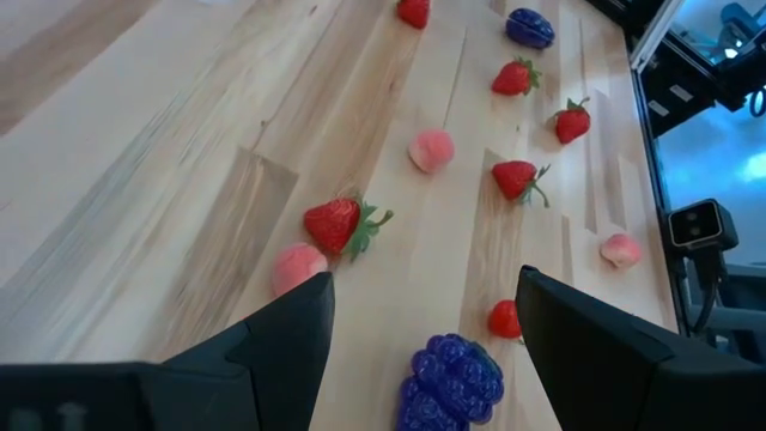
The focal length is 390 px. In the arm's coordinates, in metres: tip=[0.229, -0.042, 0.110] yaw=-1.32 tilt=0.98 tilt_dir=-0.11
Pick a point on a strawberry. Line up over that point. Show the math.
Strawberry: at (339, 224)
Going straight down, the gripper lands at: (299, 360)
Offset right in the image ≈ 0.006 m
Offset up in the image ≈ 0.070 m
Image right, in the arm's axes = (cos(yaw), sin(yaw)) = (cos(-1.32), sin(-1.32)) = (0.248, -0.969)
Image up, in the arm's axes = (-sin(yaw), cos(yaw)) = (0.969, 0.248)
Move = offset right × image right + offset up × image up = 0.006 × (0.248, -0.969) + 0.070 × (0.969, 0.248) = (0.069, 0.012) m
Target = tip + move = (0.229, -0.042) + (0.069, 0.012) = (0.298, -0.030) m
Distance to move = √(0.069² + 0.012²) = 0.070 m
Lined up to begin with (within 0.02 m)? 0.070 ≥ 0.02, so no
